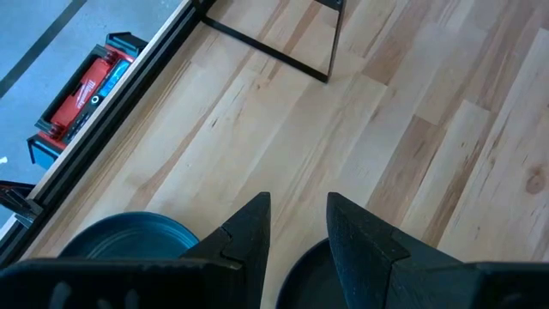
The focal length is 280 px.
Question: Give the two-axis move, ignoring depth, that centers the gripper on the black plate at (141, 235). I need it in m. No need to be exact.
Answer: left: 0.16 m, down: 0.14 m

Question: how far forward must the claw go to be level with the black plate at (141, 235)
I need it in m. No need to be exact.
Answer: 0.17 m

